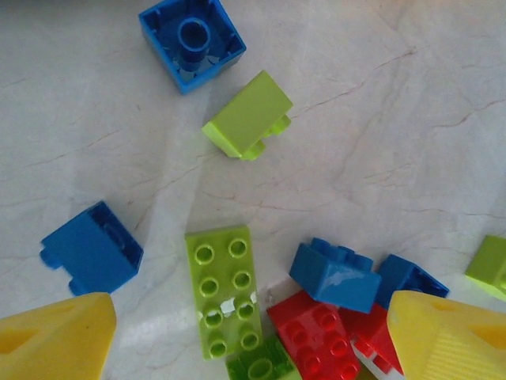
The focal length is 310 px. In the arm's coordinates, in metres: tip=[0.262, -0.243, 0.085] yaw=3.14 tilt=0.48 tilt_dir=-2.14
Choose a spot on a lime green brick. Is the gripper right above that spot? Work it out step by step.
Lime green brick: at (220, 255)
Where the gripper would land: (218, 258)
Offset right in the picture ≈ 0.001 m
Offset up in the picture ≈ 0.001 m
Picture right, in the arm's axes = (cos(yaw), sin(yaw)) = (cos(3.14), sin(3.14)) = (-1.000, 0.002)
Picture up, in the arm's axes = (-sin(yaw), cos(yaw)) = (-0.002, -1.000)
Move = offset right * picture right + offset up * picture up = 0.001 * (-1.000, 0.002) + 0.001 * (-0.002, -1.000) = (-0.001, -0.001) m
Goal = tip + move = (0.262, -0.243) + (-0.001, -0.001) = (0.261, -0.244) m
Distance to move = sqrt((-0.001)^2 + (-0.001)^2) = 0.001 m
Lined up (within 0.02 m)? 0.001 < 0.02, so yes
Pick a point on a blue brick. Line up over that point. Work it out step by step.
Blue brick: at (92, 245)
Where the gripper would land: (218, 258)
Offset right in the picture ≈ -0.051 m
Offset up in the picture ≈ 0.014 m
Picture right, in the arm's axes = (cos(yaw), sin(yaw)) = (cos(3.14), sin(3.14)) = (-1.000, 0.002)
Picture up, in the arm's axes = (-sin(yaw), cos(yaw)) = (-0.002, -1.000)
Move = offset right * picture right + offset up * picture up = -0.051 * (-1.000, 0.002) + 0.014 * (-0.002, -1.000) = (0.051, -0.014) m
Goal = tip + move = (0.262, -0.243) + (0.051, -0.014) = (0.313, -0.257) m
Distance to move = sqrt(0.051^2 + (-0.014)^2) = 0.053 m
Lined up before moving (within 0.02 m)? 0.053 >= 0.02, so no
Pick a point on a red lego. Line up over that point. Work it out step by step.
Red lego: at (311, 332)
Where the gripper would land: (218, 258)
Offset right in the picture ≈ 0.044 m
Offset up in the picture ≈ -0.039 m
Picture right, in the arm's axes = (cos(yaw), sin(yaw)) = (cos(3.14), sin(3.14)) = (-1.000, 0.002)
Picture up, in the arm's axes = (-sin(yaw), cos(yaw)) = (-0.002, -1.000)
Move = offset right * picture right + offset up * picture up = 0.044 * (-1.000, 0.002) + (-0.039) * (-0.002, -1.000) = (-0.044, 0.039) m
Goal = tip + move = (0.262, -0.243) + (-0.044, 0.039) = (0.218, -0.204) m
Distance to move = sqrt((-0.044)^2 + 0.039^2) = 0.059 m
Lined up before moving (within 0.02 m)? 0.059 >= 0.02, so no
